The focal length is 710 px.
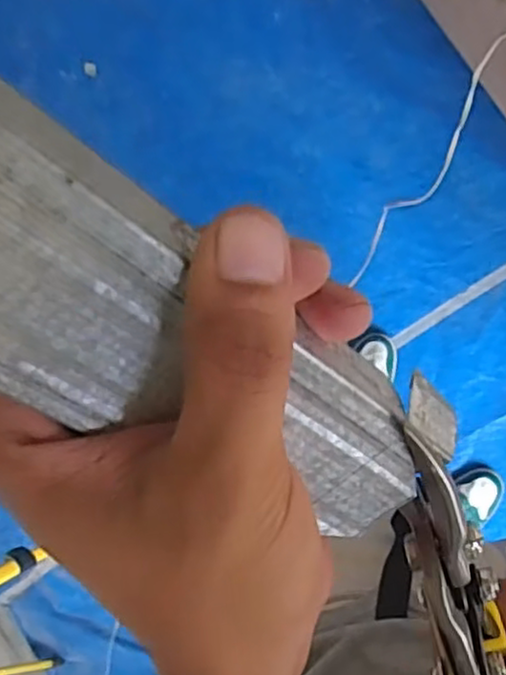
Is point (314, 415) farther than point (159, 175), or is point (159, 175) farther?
point (159, 175)

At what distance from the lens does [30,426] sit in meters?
0.162

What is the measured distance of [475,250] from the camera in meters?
1.399

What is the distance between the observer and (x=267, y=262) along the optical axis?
141 mm

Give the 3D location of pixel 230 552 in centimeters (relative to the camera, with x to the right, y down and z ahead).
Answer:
(-0.5, 4.6, 14.9)

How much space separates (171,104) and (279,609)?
58.73 inches

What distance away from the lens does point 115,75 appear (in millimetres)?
1573

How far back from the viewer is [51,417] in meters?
0.162

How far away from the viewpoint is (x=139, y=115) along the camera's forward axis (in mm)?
1551

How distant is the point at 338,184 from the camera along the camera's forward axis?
58.29 inches

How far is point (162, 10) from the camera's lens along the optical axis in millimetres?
1585

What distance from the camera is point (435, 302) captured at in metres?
1.419

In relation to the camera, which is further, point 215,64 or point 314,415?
point 215,64

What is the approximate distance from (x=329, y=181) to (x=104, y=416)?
136.9 centimetres

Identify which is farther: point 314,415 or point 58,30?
point 58,30

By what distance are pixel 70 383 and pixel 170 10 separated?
1.570 metres

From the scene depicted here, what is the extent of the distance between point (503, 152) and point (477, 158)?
0.048m

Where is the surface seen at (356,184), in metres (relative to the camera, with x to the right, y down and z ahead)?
(0.216, -0.298, 1.478)

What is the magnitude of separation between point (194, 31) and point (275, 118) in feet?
0.842

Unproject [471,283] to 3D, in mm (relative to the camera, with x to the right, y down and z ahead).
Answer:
(439, -106, 1409)
